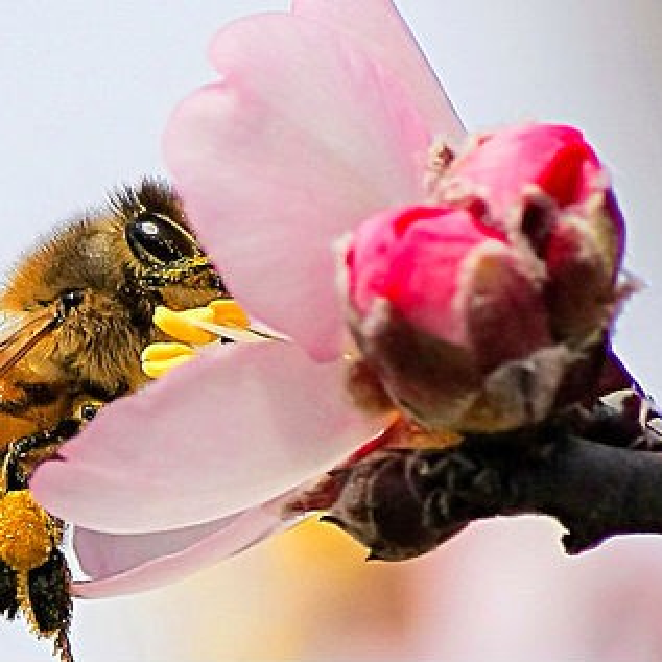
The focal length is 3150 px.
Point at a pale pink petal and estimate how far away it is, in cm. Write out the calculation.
Position in the image: (205, 443)
Edge pixels: (38, 498), (347, 397)
Span in the image = sqrt((347 - 38)**2 + (498 - 397)**2) = 325 px
Real span ~ 1.1 cm
Depth = focal length * real span / span in the image = 3150 * 1.1 / 325 = 10.7 cm
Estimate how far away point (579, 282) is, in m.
0.102
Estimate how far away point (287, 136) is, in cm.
10.9
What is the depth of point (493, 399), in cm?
10.3
